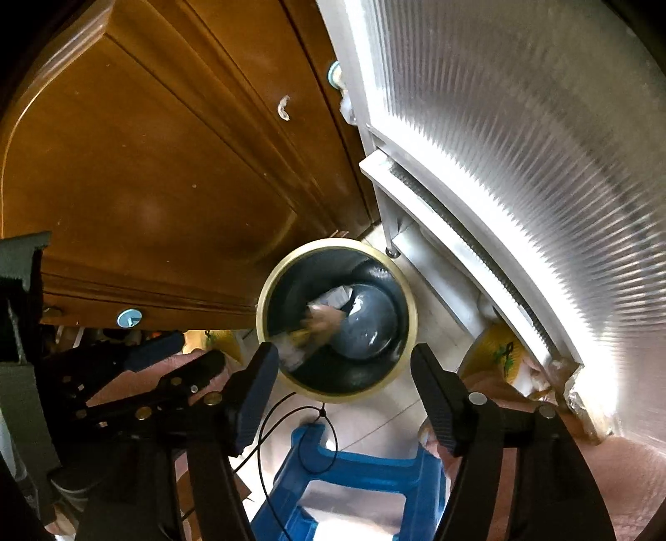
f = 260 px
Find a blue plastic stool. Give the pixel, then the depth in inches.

(354, 479), 15.2 inches

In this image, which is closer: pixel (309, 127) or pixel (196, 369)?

Pixel (196, 369)

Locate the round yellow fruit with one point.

This image doesn't seem to have a round yellow fruit in it.

